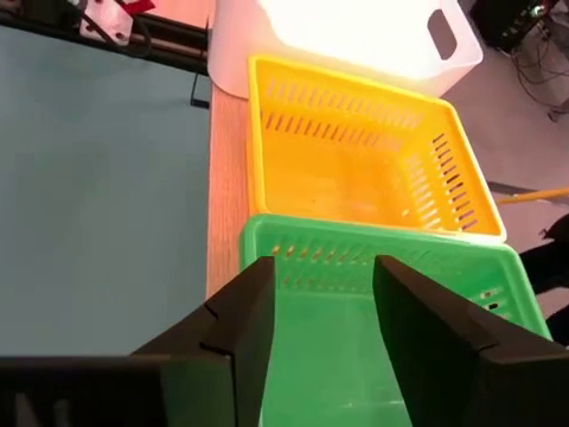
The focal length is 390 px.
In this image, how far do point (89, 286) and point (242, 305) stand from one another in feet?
0.950

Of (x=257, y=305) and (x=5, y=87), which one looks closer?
(x=257, y=305)

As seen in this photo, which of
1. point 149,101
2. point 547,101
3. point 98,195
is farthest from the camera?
point 547,101

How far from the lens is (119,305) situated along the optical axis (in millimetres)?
321

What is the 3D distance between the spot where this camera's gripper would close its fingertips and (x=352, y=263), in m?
0.096

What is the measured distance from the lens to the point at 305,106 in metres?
0.255

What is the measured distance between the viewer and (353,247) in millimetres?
188

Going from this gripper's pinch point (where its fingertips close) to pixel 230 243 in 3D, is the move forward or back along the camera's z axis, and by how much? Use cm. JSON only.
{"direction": "forward", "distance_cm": 11.2}

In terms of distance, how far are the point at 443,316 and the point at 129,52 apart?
1.549 feet

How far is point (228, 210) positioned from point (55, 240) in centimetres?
18.6

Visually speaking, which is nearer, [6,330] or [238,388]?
[238,388]

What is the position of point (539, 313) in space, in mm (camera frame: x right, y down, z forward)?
(131, 51, 193)

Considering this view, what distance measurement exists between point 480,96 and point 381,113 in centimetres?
234.7

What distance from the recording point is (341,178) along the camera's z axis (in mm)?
278

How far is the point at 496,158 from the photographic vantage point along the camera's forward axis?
1.972 m

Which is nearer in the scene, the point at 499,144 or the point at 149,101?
the point at 149,101

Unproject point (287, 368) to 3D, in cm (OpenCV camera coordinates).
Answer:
(0.2, 8.0, 20.1)

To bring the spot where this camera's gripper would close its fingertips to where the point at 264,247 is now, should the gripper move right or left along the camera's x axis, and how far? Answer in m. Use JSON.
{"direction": "left", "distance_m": 0.023}

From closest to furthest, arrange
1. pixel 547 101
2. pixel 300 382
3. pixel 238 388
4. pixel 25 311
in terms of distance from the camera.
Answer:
pixel 238 388 < pixel 300 382 < pixel 25 311 < pixel 547 101

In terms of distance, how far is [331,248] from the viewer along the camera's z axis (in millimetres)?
186

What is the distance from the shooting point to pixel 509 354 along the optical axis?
0.059 m

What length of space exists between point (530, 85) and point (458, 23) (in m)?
2.820

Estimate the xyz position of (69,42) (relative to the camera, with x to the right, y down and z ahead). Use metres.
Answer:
(-0.236, -0.188, 0.429)

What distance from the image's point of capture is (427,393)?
0.076 m

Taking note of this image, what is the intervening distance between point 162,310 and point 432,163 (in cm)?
24.5

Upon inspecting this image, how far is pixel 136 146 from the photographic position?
398 mm

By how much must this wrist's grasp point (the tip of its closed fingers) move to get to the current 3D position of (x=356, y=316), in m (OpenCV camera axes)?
(0.029, 0.043, 0.121)
